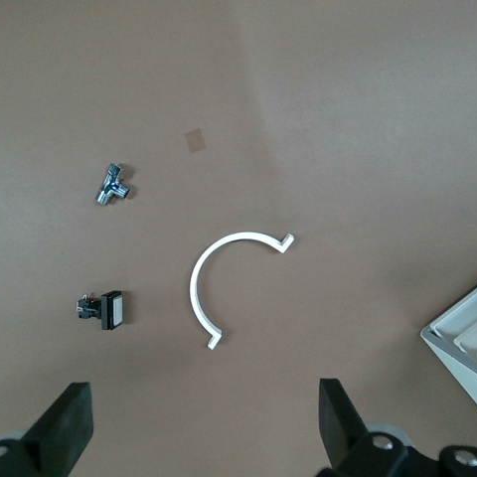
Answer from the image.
fingertip-to-white curved strip at (282, 245) displacement (centimetres; use signs: + is right and up and forward) = (8.0, 2.5, 37.4)
